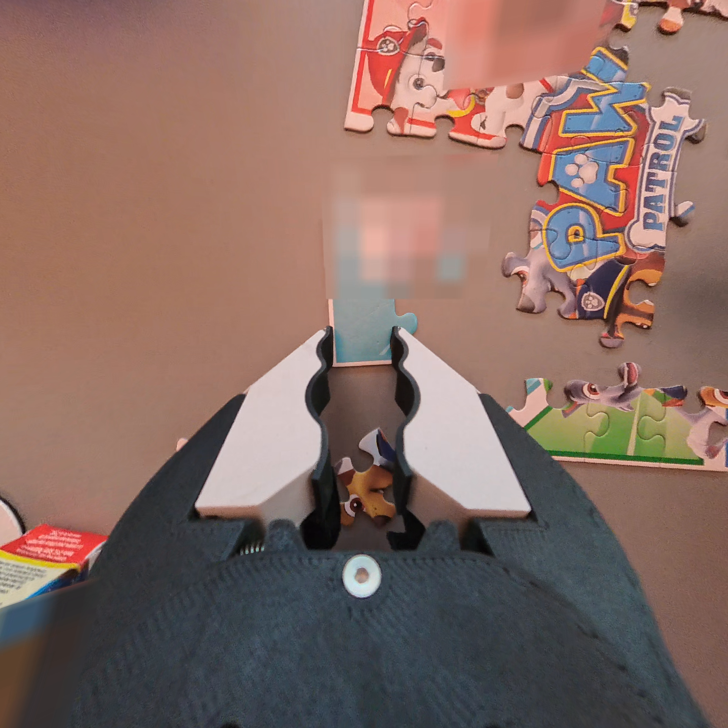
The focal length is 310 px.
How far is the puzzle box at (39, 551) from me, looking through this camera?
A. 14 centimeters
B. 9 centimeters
A
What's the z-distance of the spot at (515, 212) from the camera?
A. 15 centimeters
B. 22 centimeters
A
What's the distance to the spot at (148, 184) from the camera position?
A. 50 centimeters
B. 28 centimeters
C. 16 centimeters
C
